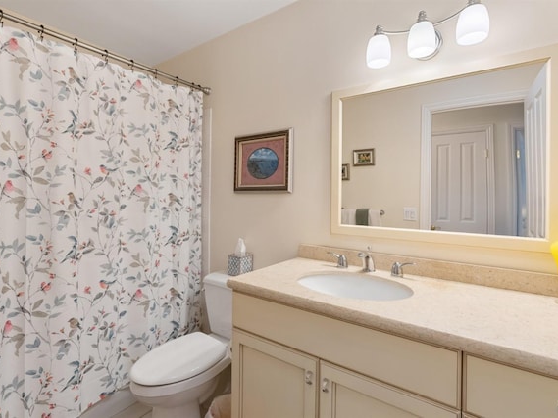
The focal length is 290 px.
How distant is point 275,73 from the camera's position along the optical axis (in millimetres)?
1710

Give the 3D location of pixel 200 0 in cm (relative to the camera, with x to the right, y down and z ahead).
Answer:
(-44, -118, 162)

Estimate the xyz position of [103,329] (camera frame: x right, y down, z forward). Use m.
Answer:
(-0.93, 0.64, 1.51)

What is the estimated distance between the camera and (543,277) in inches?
39.6

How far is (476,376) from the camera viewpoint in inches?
27.5

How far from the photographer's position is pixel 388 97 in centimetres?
134

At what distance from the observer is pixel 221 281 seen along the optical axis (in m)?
1.70

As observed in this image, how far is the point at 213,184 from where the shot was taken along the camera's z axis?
205cm

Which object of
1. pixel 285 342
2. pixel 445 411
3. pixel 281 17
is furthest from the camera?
pixel 281 17

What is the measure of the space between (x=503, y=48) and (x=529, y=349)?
107 cm

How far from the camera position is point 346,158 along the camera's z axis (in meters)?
1.46

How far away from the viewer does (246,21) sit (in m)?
1.81

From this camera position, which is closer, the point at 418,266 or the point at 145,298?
the point at 418,266

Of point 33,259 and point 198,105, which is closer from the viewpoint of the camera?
point 33,259

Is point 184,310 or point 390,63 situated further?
point 184,310

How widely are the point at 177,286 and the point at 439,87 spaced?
1.81 meters

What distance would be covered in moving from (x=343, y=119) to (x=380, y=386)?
45.7 inches

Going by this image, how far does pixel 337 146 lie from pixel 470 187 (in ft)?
1.99

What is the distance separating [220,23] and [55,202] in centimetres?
143

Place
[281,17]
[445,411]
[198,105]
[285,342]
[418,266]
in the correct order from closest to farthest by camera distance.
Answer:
[445,411], [285,342], [418,266], [281,17], [198,105]

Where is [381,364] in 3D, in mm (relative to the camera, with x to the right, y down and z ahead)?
(296, 449, 826)

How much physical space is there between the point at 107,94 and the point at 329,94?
3.87 ft

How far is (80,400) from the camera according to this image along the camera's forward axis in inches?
55.9
